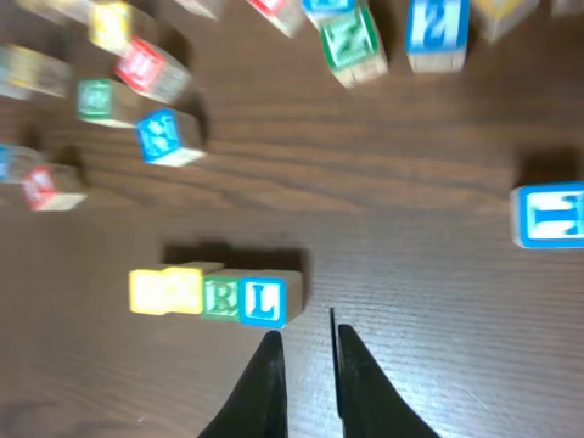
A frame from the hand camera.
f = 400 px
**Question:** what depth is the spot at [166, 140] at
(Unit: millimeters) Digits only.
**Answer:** 267

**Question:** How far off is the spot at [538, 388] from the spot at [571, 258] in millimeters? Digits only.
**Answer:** 74

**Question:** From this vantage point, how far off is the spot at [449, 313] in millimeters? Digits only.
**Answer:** 230

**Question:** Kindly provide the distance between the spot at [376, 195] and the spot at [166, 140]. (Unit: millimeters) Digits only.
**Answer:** 145

